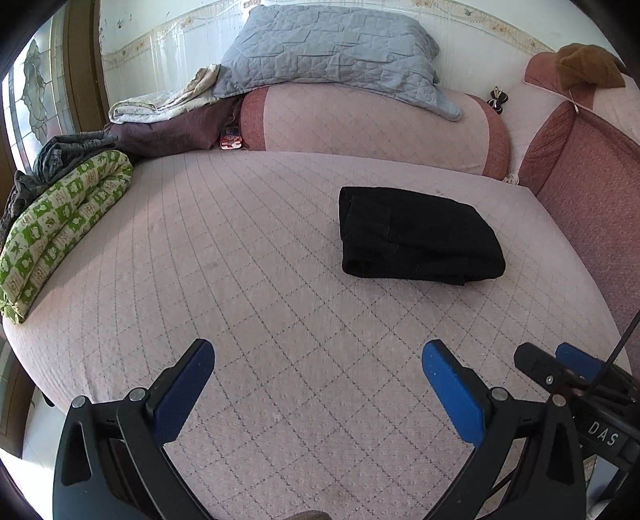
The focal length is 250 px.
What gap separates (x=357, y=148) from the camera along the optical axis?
58.8 centimetres

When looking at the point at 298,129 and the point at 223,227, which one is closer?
the point at 223,227

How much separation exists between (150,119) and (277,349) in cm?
75.0

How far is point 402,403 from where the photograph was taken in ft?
0.605

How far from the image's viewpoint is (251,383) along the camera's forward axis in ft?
0.643

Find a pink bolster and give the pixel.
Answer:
[372,128]

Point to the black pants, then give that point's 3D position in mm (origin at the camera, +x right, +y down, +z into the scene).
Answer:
(416, 240), at (106, -30, 250)

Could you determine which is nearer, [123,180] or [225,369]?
[225,369]

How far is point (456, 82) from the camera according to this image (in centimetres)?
59.1

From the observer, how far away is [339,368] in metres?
0.211

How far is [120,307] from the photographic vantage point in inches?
9.47

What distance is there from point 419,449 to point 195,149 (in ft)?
2.590

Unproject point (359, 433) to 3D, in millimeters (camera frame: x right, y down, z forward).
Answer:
(34, 137, 167)

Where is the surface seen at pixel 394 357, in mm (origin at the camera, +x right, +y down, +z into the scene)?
(73, 86, 219)

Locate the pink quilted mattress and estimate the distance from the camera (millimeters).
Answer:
(240, 280), 284 millimeters

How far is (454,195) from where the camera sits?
440 mm

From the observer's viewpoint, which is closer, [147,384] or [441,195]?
[147,384]

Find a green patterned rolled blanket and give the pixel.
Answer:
(60, 228)

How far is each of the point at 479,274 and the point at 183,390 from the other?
28.4 cm

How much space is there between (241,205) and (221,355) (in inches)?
10.47

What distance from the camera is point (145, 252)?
1.035 ft

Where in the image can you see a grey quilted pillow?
[332, 52]
